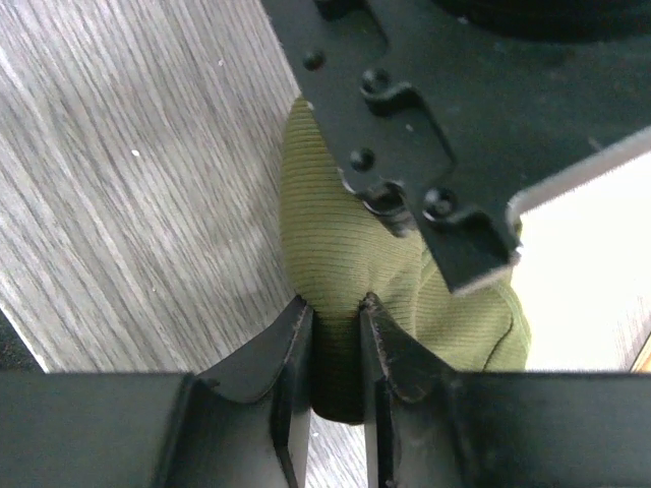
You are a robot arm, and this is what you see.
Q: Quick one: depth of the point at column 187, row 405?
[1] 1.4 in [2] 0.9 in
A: [1]
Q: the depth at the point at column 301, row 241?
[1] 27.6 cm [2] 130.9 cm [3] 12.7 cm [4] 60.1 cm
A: [3]
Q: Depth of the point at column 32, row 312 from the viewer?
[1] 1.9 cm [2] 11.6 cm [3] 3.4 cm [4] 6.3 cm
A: [2]
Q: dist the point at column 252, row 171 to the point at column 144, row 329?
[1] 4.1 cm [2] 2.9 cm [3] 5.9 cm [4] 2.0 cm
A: [3]
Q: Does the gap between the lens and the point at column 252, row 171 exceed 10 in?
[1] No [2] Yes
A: [1]
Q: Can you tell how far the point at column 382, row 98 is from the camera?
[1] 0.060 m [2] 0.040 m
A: [1]
